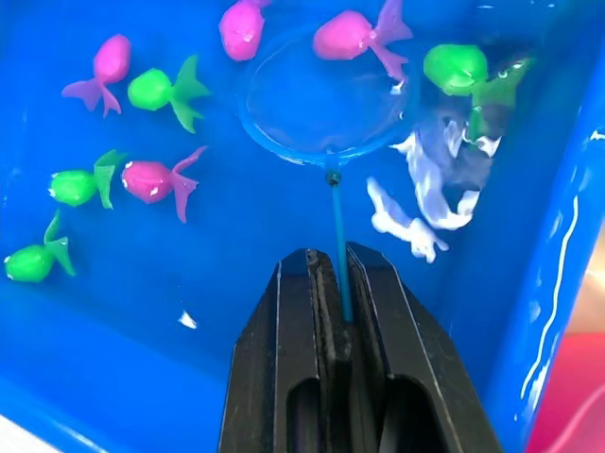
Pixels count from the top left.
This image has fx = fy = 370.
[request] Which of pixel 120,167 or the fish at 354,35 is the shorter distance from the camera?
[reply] the fish at 354,35
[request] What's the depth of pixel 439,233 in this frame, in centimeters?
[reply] 13.6 centimeters
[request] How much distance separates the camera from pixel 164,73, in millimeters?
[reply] 169 millimeters
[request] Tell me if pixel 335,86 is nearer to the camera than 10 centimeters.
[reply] no
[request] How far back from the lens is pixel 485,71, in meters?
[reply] 0.131 meters
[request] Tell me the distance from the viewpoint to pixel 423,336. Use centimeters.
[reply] 6.2 centimeters
